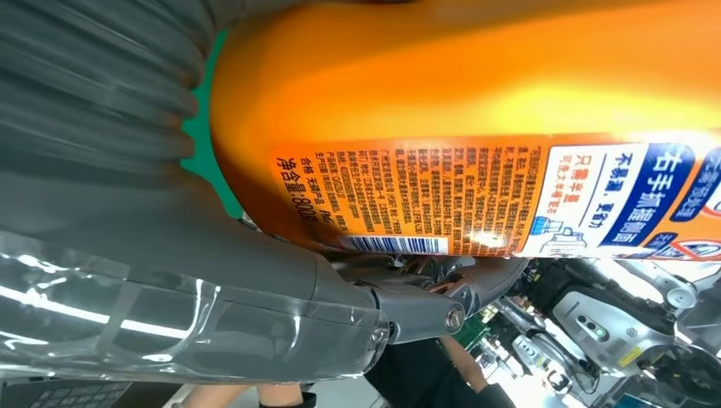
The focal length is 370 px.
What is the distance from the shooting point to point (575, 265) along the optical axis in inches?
57.69

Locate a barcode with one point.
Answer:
(400, 245)
